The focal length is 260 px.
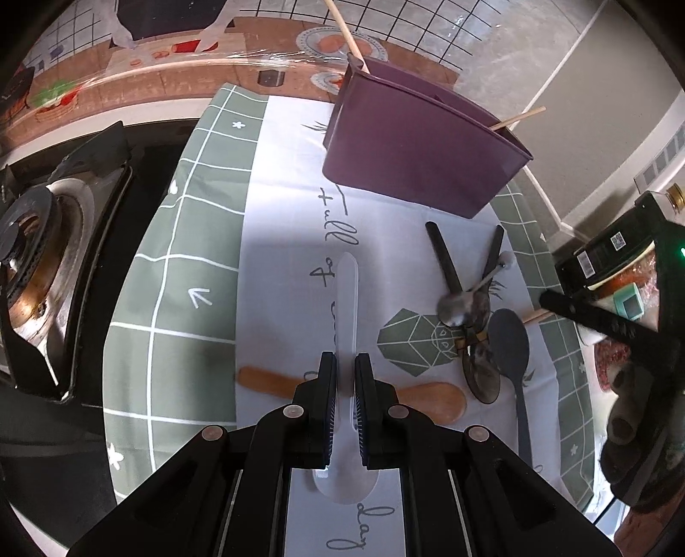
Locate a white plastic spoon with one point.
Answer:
[348,300]

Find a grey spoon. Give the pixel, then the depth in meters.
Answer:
(510, 343), 0.194 meters

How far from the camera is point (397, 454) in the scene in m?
0.067

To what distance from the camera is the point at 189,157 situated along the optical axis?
171mm

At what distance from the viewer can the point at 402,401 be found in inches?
5.70

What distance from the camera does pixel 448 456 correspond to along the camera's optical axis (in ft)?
0.208

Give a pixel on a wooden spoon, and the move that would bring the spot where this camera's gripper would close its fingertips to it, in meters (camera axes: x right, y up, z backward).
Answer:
[433, 399], offset (0.056, -0.034, -0.018)

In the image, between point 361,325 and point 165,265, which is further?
point 361,325

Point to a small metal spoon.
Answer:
(456, 309)

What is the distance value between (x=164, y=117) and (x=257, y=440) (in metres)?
0.338

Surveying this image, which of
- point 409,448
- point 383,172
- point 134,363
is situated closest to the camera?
point 409,448

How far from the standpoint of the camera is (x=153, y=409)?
0.099 m

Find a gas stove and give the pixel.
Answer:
(47, 240)

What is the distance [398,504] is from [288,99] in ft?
1.373

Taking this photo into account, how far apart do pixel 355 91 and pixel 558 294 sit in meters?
0.229

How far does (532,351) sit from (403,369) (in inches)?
6.28

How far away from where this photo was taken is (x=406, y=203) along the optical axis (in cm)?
24.1

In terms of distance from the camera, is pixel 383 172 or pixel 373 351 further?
pixel 383 172

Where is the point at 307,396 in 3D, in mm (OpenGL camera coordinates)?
(-14, -40, -94)

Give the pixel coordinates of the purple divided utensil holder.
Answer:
(420,163)

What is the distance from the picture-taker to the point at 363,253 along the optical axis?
20.0cm

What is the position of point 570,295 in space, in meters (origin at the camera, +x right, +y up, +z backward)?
(0.333, -0.009, -0.280)

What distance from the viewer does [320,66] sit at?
9.53 inches
